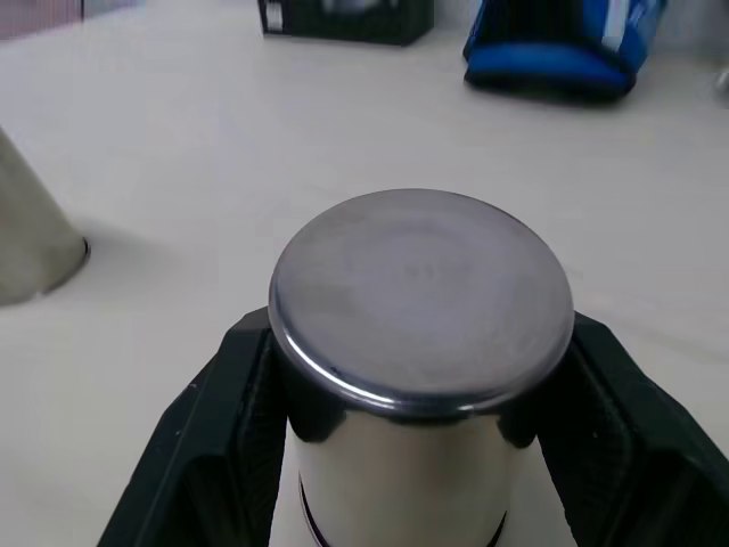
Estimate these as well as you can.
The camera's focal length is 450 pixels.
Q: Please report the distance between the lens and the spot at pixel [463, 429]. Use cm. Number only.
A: 6.1
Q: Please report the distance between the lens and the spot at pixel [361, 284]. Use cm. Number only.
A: 7.3
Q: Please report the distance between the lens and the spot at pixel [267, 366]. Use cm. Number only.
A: 7.1
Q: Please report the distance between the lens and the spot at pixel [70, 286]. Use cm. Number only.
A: 22.4
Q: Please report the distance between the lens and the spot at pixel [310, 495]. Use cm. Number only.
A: 9.6
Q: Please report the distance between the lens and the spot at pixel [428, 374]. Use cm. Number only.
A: 6.1
